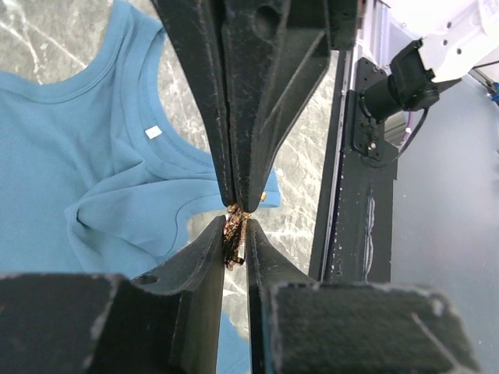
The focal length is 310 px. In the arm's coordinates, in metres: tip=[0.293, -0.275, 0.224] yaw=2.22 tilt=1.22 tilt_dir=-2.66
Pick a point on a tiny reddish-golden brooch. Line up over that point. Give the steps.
Tiny reddish-golden brooch: pixel (233, 238)
Where the gripper would land: (161, 256)
Gap right in the image ~ -0.007 m (as if seen from straight overhead; perspective puts the point's pixel right of the landing spot)
Gap up in the image ~ -0.009 m (as if seen from straight overhead; perspective puts the point's pixel above the landing spot)
Image right, in the arm's axes = (cos(yaw), sin(yaw)) = (cos(2.22), sin(2.22)) = (-0.605, 0.797)
Image up, in the arm's axes = (-sin(yaw), cos(yaw)) = (-0.797, -0.605)
Move = gap right * image right + gap up * image up = -0.007 * (-0.605, 0.797) + (-0.009) * (-0.797, -0.605) = (0.011, 0.000) m
Target = tip + move = (0.293, -0.275) + (0.011, 0.000) = (0.304, -0.275) m
Length of the move = sqrt(0.011**2 + 0.000**2) = 0.011 m
Already lined up (within 0.02 m)? 0.011 < 0.02, so yes
